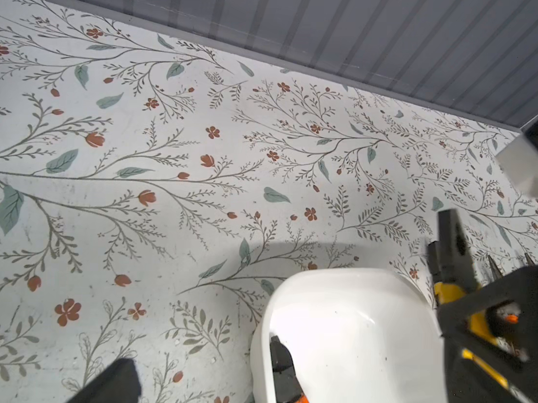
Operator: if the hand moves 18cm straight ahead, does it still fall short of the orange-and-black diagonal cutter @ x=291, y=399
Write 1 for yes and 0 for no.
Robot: 0
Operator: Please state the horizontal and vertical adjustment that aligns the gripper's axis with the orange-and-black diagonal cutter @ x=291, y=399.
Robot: left by 0.1cm, down by 14.4cm
